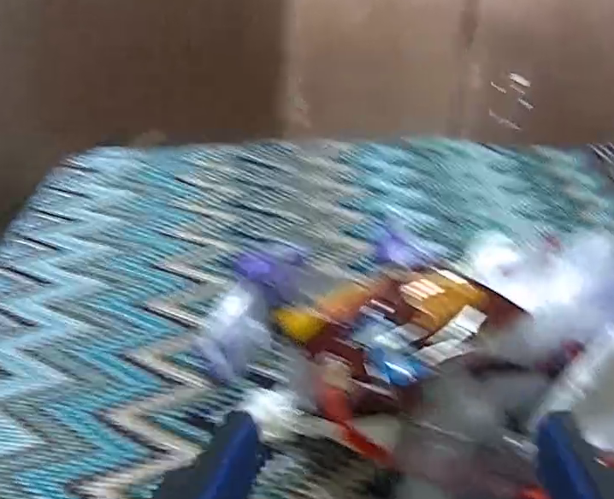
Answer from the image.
What's the camera depth reading for pixel (602, 107) in inches? Round it. Return JSON. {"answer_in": 44}
Would you say the zigzag-patterned table at (83, 406) sits under 6.3 inches away from the camera? Return JSON. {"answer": false}
Checking: how far is pixel (324, 99) from my camera right now in inches? Round it. Return JSON. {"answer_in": 52}
what depth is pixel (523, 288) at
I need it in inches. Round it. Return JSON. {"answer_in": 8}
Tell me how far into the scene pixel (302, 332) sits, measured from the camera. I need it in inches. Round it. Return JSON. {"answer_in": 9}
